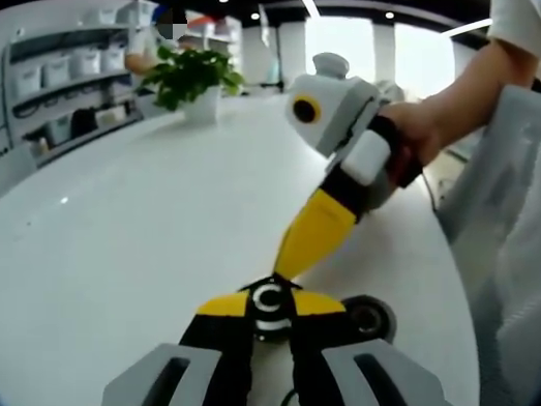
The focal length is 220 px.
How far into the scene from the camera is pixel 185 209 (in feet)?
0.81

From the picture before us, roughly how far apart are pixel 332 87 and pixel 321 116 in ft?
0.09

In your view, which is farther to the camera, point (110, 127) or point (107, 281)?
point (110, 127)

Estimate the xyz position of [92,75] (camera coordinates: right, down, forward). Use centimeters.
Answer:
(-162.2, -114.0, 125.1)

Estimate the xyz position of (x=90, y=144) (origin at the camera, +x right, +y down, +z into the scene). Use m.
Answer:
(-0.807, -0.251, 0.719)

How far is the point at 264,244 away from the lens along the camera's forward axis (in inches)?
7.60

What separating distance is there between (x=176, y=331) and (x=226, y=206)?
0.15 m

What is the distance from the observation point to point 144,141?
1.896 ft

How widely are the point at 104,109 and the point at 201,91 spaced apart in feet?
7.85

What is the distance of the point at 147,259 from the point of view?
0.17 metres

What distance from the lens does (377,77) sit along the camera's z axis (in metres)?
4.08

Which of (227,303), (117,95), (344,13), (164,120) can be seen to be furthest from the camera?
(344,13)

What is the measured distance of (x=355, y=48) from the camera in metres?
3.90

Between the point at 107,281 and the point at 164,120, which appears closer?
the point at 107,281

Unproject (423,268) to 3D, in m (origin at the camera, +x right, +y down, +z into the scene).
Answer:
(0.131, 0.058, 0.149)

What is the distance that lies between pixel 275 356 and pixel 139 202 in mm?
257

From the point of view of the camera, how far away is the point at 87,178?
1.187ft

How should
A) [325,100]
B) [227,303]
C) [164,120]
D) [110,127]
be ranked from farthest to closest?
[110,127], [164,120], [325,100], [227,303]

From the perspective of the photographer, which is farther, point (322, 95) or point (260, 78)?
point (260, 78)

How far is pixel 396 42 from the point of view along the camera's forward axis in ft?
11.36

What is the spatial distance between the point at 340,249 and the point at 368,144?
0.328ft

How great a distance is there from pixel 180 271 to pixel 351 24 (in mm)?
5768

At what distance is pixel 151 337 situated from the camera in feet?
0.37
